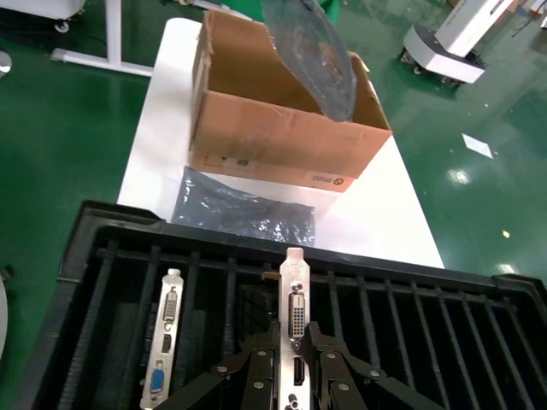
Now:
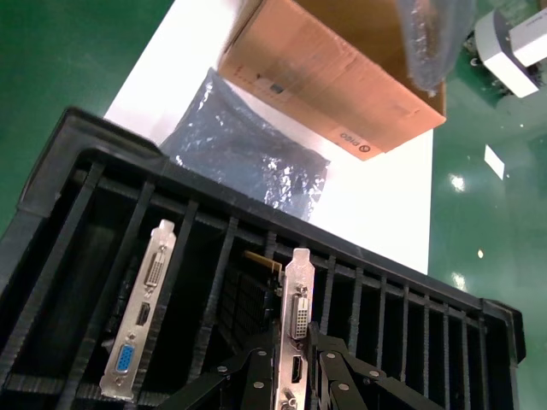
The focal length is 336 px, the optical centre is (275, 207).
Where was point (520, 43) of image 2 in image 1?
[448, 41]
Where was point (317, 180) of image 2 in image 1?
[307, 227]
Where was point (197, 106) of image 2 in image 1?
[183, 200]
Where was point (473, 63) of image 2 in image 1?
[416, 72]
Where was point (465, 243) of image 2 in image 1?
[485, 230]
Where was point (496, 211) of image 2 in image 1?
[501, 188]
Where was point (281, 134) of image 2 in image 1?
[263, 199]
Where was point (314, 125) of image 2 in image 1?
[287, 179]
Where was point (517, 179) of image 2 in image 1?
[511, 152]
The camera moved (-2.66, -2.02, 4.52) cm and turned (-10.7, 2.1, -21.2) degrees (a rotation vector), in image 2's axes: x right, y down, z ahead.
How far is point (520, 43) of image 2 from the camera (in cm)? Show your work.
In image 1: (448, 41)
Lens distortion: small
With the camera's turn undone = (448, 41) rotated by (10.7, -2.1, 21.2) degrees = (512, 42)
Shift in x = 512 - 520 = -8 px, too small to triangulate
Depth by eye: about 262.2 cm
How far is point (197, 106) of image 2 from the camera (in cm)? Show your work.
In image 1: (183, 200)
Lens distortion: small
With the camera's turn undone = (183, 200) rotated by (10.7, -2.1, 21.2) degrees = (188, 100)
Shift in x = 188 - 197 = -9 px, too small to triangulate
Depth by eye: about 45.7 cm
